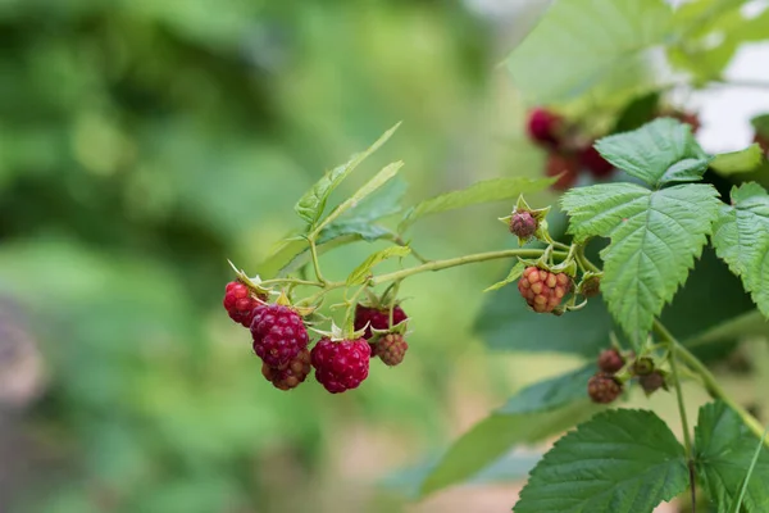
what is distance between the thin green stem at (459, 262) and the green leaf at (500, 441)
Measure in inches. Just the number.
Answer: 6.6
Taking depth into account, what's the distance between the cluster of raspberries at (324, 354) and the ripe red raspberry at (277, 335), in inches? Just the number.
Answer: 0.7
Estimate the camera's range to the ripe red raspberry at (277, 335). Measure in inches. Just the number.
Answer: 14.9
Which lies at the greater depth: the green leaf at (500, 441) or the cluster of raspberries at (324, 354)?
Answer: green leaf
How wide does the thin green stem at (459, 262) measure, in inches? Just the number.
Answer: 0.1
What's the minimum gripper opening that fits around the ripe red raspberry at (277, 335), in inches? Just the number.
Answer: 0.7
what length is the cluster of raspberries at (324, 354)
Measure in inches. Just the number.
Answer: 2.1
